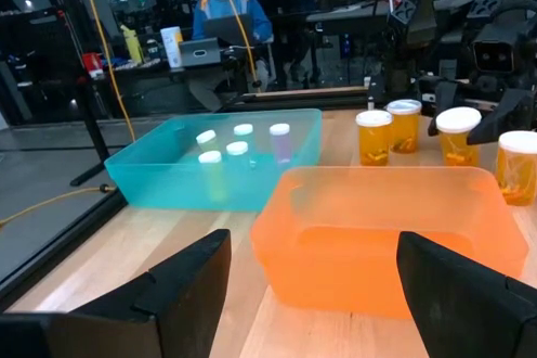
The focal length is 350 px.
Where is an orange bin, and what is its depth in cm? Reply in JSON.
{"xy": [390, 233], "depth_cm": 36.3}
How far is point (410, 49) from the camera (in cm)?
59.6
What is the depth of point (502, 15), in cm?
39.2
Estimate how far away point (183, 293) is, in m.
0.071
